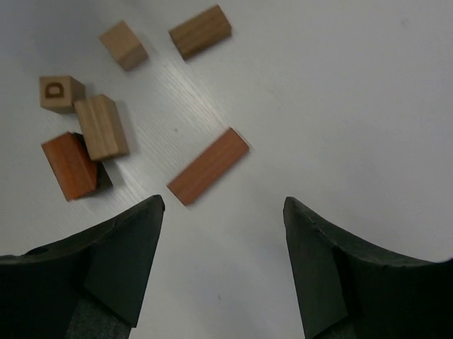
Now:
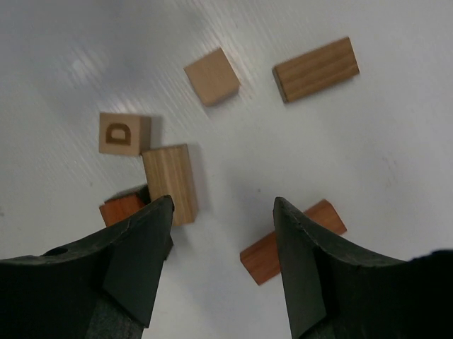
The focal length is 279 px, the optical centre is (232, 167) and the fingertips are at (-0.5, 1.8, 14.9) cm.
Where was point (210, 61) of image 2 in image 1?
[116, 29]
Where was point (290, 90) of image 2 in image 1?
[182, 46]
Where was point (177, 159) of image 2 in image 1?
[103, 106]
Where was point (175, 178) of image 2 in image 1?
[102, 120]
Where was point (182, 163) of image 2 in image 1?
[107, 109]
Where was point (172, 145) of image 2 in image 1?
[98, 95]
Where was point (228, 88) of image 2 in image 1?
[132, 46]
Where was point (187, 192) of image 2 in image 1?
[115, 132]
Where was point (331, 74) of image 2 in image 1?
[210, 31]
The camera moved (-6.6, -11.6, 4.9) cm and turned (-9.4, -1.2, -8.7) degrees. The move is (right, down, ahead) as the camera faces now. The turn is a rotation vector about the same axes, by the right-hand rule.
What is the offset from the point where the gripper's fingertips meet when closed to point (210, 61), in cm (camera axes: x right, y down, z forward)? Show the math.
Same point in image 1: (116, 29)
Lens distortion: small
Without the rotation = (116, 29) rotated by (9.4, 1.2, 8.7) degrees = (139, -50)
Disparity in y = -50 − 61 = -111 px
Pixels from centre = -50 − 167 = -217 px
Depth = (focal length × move down − pixels from centre × move ahead) ÷ disparity = (279 × (-11.6) − (-217) × 4.9) ÷ (-111) = (-3236.4 − (-1063.3)) ÷ (-111) = -2173.1 ÷ (-111) = 19.6 cm
Right of the camera ≈ -1.5 cm
Down from the camera ≈ -7.6 cm
From the fingertips = (right, down, depth) − fingertips = (-1.5, -7.6, 19.6) − (-0.5, 1.8, 14.9) = (-1.0, -9.4, 4.7) cm
Would the fingertips close on that exact spot? no
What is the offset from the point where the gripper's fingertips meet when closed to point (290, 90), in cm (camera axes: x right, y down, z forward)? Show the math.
Same point in image 1: (182, 46)
Lens distortion: small
Without the rotation = (182, 46) rotated by (9.4, 1.2, 8.7) degrees = (208, -19)
Disparity in y = -19 − 90 = -109 px
Pixels from centre = -19 − 167 = -186 px
Depth = (focal length × move down − pixels from centre × move ahead) ÷ disparity = (279 × (-11.6) − (-186) × 4.9) ÷ (-109) = (-3236.4 − (-911.4)) ÷ (-109) = -2325 ÷ (-109) = 21.3 cm
Right of the camera = (x − centre x) × depth ÷ focal length = (290 − 232) × 21.3 ÷ 279 = 4.4 cm
Down from the camera = (y − centre y) × depth ÷ focal length = (90 − 167) × 21.3 ÷ 279 = -5.9 cm
From the fingertips = (right, down, depth) − fingertips = (4.4, -5.9, 21.3) − (-0.5, 1.8, 14.9) = (4.9, -7.7, 6.4) cm
Would the fingertips close on that exact spot? no
